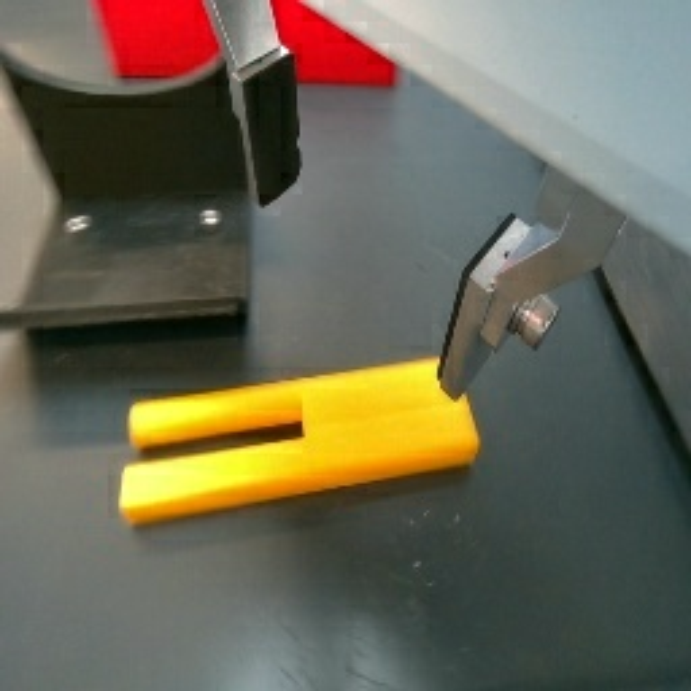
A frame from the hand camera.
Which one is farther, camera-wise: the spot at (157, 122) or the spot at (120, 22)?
The spot at (120, 22).
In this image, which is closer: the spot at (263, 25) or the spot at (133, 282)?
The spot at (263, 25).
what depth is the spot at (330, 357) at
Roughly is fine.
Around 0.22 m.
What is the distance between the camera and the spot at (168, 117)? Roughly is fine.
Around 0.23 m.
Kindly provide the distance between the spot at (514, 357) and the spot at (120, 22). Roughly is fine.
Around 0.33 m.
